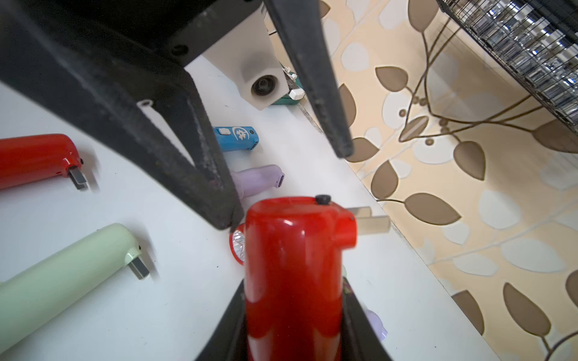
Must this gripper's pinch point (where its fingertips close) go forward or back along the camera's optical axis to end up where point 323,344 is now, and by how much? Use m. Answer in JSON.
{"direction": "back", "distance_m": 0.029}

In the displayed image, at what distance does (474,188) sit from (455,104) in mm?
174

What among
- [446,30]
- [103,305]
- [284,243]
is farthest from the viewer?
[446,30]

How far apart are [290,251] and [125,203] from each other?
0.238 meters

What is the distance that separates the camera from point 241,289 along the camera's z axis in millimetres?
83

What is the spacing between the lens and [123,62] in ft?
0.214

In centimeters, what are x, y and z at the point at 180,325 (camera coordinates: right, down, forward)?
(-10.4, 12.7, 18.6)

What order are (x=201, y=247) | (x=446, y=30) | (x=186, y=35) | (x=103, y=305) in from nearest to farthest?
(x=186, y=35) < (x=103, y=305) < (x=201, y=247) < (x=446, y=30)

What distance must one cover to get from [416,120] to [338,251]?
1.686 feet

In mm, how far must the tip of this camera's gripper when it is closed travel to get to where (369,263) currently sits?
340

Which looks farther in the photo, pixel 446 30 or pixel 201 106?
pixel 446 30

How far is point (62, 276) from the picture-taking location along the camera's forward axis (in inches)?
5.71

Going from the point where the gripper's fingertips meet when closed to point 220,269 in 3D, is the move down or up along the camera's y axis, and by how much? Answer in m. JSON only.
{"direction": "down", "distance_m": 0.049}

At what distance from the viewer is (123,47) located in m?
0.070

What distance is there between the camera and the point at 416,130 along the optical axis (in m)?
0.482

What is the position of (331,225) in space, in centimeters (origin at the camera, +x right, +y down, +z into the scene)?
(1.2, 1.5, 6.7)

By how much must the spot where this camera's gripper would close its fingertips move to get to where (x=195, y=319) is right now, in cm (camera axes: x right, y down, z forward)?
(-9.5, 7.7, 9.9)

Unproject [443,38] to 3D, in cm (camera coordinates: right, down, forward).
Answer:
(31.0, -26.8, 41.9)

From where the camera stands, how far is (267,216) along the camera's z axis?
6.5 cm

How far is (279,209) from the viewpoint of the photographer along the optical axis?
0.228 ft

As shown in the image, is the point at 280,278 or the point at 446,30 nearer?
the point at 280,278

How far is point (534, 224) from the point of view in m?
0.397

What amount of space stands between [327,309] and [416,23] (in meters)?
0.576

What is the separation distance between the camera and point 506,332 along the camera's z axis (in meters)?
0.458

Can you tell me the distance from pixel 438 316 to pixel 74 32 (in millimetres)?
581

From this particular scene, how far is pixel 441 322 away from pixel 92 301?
1.795 ft

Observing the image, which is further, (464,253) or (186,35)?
(464,253)
